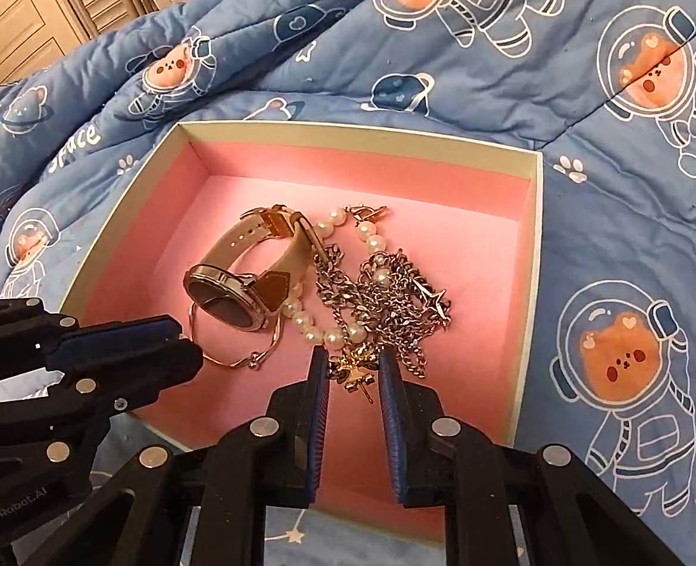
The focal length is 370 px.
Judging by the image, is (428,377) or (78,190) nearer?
(428,377)

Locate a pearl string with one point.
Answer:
[320, 333]

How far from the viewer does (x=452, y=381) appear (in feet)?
0.480

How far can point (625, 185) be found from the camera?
0.160 metres

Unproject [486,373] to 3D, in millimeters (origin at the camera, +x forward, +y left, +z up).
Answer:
(145, -58, -39)

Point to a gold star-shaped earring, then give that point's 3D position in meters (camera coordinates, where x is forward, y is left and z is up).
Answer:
[352,366], at (0.124, -0.002, -0.029)

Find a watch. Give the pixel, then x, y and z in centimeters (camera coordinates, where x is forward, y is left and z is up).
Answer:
(225, 297), at (14.9, 5.2, -0.7)

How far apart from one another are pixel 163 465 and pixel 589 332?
0.547ft

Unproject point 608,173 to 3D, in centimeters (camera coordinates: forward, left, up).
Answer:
(16.4, -15.0, 6.1)

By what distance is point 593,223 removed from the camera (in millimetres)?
160

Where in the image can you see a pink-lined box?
[471, 187]

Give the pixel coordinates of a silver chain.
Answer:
(394, 294)

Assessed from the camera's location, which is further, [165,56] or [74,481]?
[165,56]

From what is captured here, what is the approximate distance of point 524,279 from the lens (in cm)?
12.5

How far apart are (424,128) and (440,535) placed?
0.210 metres

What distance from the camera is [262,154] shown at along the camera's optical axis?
193 mm

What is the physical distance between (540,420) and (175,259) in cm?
20.8

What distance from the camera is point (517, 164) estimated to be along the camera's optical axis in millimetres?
140

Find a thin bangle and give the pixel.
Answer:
[239,354]

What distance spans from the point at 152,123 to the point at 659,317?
376 mm

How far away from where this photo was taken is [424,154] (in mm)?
157

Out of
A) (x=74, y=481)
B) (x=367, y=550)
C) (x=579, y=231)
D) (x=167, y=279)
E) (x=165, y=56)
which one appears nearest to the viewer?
(x=74, y=481)

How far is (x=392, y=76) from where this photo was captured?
21.3 cm
